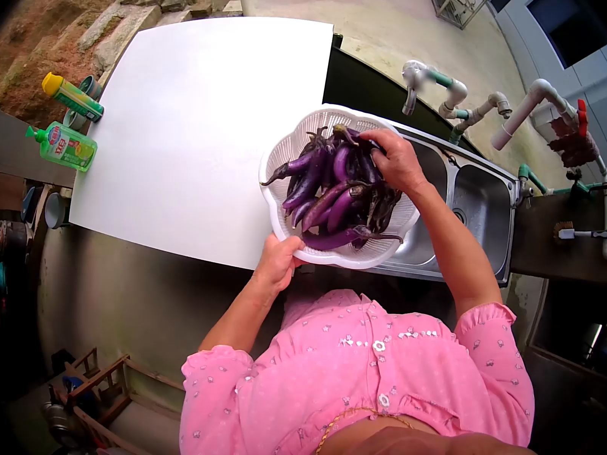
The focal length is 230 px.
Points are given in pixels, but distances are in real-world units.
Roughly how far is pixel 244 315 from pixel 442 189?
24.79 inches

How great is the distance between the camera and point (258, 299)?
33.3cm

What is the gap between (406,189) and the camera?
1.039 ft

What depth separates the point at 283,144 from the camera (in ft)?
1.303

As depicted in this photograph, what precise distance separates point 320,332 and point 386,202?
0.233 meters

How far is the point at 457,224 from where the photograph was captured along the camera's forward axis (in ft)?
0.922

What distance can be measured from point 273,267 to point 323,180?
182 mm

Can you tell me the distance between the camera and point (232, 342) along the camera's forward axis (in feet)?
1.024

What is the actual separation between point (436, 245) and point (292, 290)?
0.747m

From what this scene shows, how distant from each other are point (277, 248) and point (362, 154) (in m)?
0.226

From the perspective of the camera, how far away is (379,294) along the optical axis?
106.6 cm

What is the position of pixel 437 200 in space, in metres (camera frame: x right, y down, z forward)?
(0.193, -0.038, 0.296)

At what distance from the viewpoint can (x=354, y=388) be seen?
17.9 centimetres

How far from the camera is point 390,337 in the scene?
0.744 ft

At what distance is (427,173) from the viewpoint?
614 millimetres

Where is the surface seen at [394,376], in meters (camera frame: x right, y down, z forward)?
(0.089, 0.146, 0.183)

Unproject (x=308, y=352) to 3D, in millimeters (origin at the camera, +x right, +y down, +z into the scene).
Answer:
(6, 133, 223)
